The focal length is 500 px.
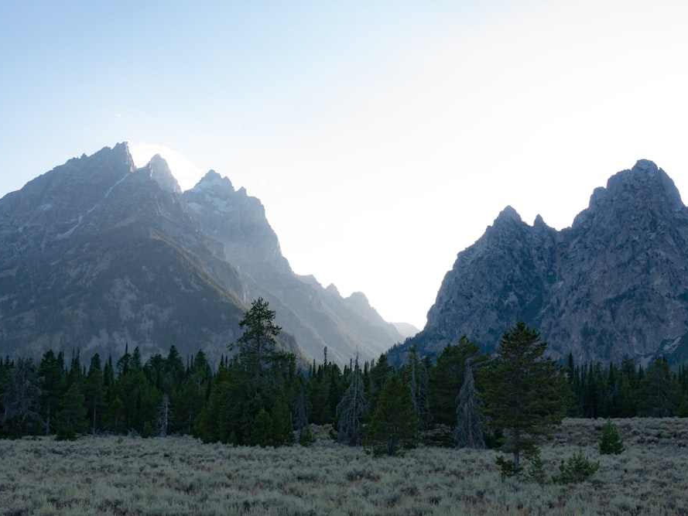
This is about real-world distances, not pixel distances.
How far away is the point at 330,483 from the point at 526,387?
10.5 metres

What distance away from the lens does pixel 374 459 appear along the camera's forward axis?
31.4 meters

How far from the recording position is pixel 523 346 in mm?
24510

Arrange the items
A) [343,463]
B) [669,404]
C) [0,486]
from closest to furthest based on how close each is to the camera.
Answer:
[0,486], [343,463], [669,404]

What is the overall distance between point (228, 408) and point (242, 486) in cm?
2438

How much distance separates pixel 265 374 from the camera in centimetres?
4333

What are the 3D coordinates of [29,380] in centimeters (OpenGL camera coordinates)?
(-3874, -1514, -6253)

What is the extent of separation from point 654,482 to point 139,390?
222 ft

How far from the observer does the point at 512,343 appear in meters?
24.5

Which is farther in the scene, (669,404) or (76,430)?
(669,404)

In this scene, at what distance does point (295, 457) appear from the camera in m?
30.9

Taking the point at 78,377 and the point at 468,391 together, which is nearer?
the point at 468,391

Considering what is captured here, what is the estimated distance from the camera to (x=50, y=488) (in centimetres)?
1842

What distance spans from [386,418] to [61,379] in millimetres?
54743

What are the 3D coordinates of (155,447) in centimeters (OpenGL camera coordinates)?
(-1417, -1430, -3799)

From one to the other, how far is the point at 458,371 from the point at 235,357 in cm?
2018

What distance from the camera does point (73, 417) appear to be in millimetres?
60850

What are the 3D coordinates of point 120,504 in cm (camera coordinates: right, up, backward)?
(-726, -802, -1645)

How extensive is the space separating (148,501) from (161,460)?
525 inches

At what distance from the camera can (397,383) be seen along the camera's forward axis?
1338 inches

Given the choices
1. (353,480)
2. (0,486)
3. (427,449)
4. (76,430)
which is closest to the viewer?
(0,486)

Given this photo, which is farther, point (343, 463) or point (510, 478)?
point (343, 463)

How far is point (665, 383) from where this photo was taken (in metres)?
71.0
